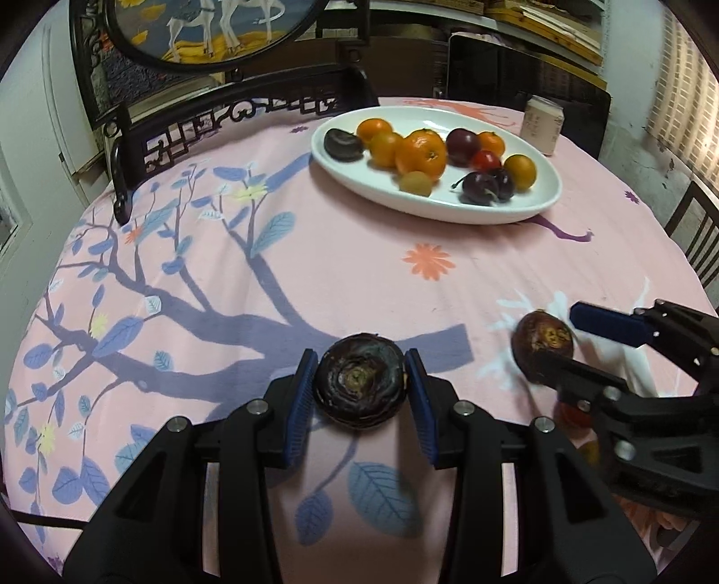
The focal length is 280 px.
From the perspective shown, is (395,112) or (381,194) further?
(395,112)

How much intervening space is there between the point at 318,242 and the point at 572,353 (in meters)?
0.18

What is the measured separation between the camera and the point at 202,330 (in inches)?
5.73

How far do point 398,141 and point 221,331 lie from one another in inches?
8.34

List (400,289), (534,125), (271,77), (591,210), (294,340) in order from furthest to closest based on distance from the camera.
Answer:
(534,125)
(271,77)
(591,210)
(400,289)
(294,340)

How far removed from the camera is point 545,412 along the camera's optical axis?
113mm

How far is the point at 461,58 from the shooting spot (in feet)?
6.27

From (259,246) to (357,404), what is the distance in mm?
135

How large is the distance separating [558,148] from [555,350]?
46.3 centimetres

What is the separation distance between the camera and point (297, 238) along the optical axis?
191 mm

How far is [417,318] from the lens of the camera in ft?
0.50

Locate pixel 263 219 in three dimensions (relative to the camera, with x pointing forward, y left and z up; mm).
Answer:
(206, 77, 52)

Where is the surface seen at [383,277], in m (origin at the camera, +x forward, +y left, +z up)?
(0.171, -0.015, 0.005)

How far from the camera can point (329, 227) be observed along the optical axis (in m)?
0.20

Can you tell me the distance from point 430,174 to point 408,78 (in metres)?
0.98

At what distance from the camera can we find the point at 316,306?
15.6 centimetres

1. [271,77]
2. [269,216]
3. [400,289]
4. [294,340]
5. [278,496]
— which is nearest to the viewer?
[278,496]

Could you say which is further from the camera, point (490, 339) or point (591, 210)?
point (591, 210)

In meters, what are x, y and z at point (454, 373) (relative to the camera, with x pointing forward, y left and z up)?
(0.132, -0.049, -0.046)

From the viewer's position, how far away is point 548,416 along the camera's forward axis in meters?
0.11

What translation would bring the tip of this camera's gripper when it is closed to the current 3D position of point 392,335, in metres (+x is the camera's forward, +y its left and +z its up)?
(0.016, -0.018, 0.008)

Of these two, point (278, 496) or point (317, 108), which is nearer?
point (278, 496)

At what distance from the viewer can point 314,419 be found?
0.12m

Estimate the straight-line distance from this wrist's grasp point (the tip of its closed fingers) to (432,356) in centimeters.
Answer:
3.9

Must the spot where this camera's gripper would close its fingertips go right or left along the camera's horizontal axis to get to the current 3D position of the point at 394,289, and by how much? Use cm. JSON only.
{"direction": "right", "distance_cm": 2.1}

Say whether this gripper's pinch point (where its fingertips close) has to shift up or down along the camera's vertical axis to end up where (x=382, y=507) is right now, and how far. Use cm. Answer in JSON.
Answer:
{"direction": "down", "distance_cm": 6.2}

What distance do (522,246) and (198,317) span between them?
0.24m
